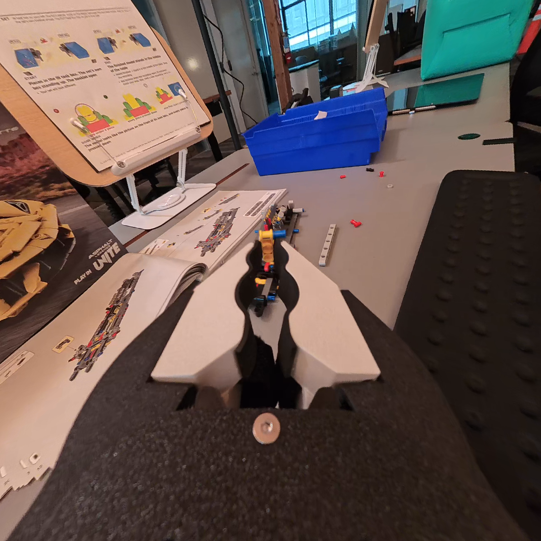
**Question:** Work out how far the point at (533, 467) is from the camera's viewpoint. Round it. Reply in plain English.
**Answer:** The point at (533, 467) has a depth from the camera of 0.11 meters.

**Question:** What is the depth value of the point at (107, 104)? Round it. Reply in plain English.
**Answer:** The distance from the camera to the point at (107, 104) is 0.41 meters.

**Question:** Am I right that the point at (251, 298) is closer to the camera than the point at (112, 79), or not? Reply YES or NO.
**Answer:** YES.

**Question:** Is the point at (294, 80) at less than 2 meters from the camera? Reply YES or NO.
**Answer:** NO.

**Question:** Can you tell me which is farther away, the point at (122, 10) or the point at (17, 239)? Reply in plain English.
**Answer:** Checking the point at (122, 10) against the point at (17, 239), the farther from the camera turns out to be the point at (122, 10).

